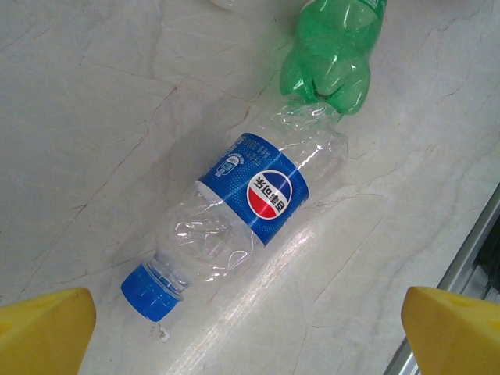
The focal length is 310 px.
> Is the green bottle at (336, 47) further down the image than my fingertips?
no
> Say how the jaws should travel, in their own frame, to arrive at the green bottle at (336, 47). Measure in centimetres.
5.8 cm to the right, 6.8 cm up, 14.8 cm forward
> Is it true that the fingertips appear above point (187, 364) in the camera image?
yes
